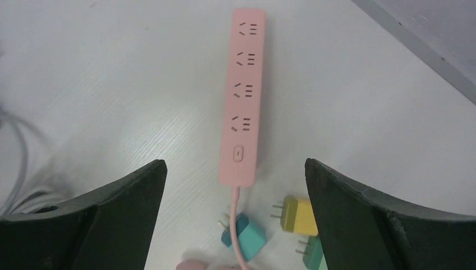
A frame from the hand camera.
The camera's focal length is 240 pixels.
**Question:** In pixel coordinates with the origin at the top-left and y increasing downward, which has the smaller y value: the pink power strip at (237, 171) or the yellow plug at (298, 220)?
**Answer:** the pink power strip

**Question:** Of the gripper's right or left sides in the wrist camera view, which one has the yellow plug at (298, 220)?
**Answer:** right

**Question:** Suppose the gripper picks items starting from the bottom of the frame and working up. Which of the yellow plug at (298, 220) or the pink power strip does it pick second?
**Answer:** the pink power strip

